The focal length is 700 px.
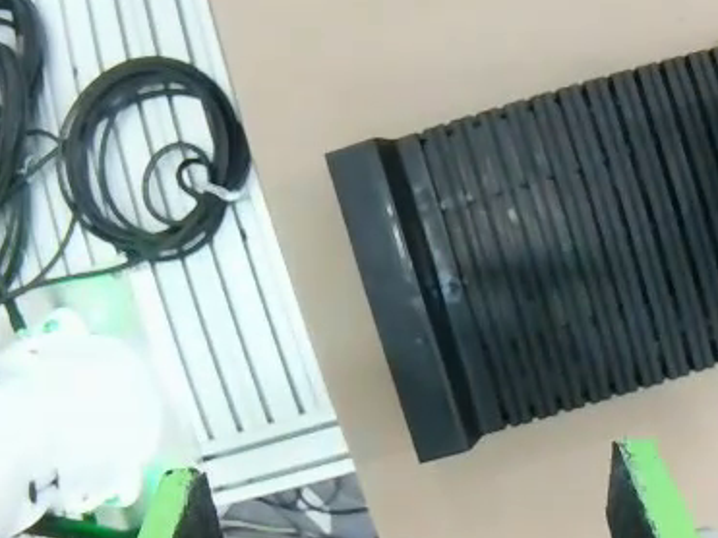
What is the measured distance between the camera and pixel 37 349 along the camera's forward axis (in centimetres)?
53.5

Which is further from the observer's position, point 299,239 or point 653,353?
point 299,239

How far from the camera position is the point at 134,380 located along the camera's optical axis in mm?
572

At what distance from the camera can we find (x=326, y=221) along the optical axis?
420 mm

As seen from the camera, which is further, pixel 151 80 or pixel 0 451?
pixel 151 80

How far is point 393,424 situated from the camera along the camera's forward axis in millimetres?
418

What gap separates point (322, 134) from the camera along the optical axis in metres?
0.420

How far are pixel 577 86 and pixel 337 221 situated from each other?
0.526 feet

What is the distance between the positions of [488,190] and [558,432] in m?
0.150

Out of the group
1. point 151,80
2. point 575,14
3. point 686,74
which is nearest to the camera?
point 686,74

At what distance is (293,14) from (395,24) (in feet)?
0.217

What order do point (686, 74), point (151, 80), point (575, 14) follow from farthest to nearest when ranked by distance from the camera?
point (151, 80) > point (575, 14) > point (686, 74)

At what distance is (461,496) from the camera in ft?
1.353

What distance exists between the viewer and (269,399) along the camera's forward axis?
586 mm

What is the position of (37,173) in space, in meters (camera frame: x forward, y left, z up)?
(0.627, 0.312, 0.092)

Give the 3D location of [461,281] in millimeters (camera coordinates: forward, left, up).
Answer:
(381, -56, -7)

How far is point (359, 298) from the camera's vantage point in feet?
1.365

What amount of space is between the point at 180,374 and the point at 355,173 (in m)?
0.301

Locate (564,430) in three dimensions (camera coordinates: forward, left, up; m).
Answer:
(0.396, -0.121, -0.096)

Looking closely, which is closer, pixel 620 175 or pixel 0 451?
pixel 620 175

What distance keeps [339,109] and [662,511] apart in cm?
34.8

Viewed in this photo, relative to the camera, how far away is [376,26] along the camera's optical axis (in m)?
0.411

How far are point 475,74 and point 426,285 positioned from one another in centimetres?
13.1
